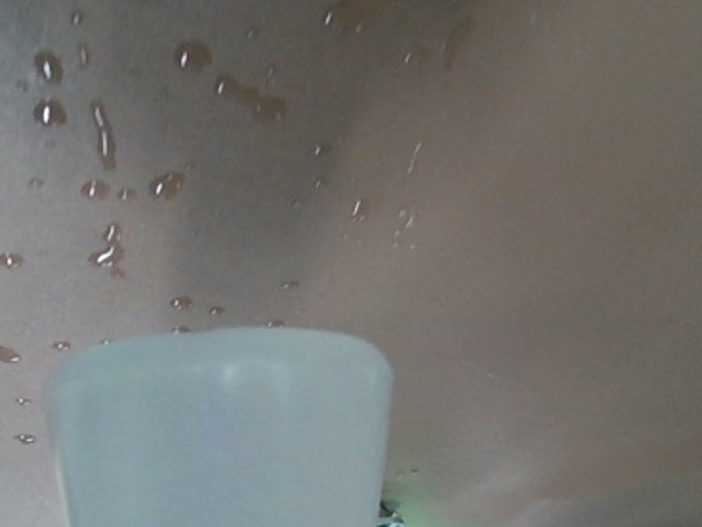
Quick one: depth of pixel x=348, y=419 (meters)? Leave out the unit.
0.129
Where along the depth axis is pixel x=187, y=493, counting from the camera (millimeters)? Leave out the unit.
113
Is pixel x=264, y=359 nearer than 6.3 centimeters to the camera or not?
No
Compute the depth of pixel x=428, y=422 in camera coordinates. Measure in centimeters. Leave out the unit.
49.0
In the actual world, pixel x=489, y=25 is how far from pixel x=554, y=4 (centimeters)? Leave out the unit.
2.0
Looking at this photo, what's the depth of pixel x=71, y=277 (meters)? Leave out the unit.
0.295
